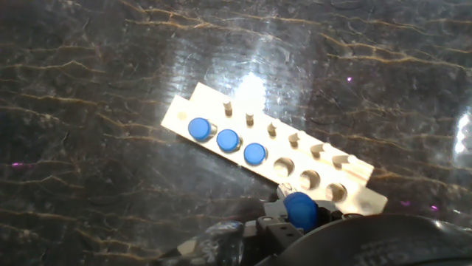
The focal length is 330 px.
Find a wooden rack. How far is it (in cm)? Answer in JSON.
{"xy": [257, 126], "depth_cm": 40.4}
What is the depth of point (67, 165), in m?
0.418
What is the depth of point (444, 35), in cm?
41.6
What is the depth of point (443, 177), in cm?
41.1
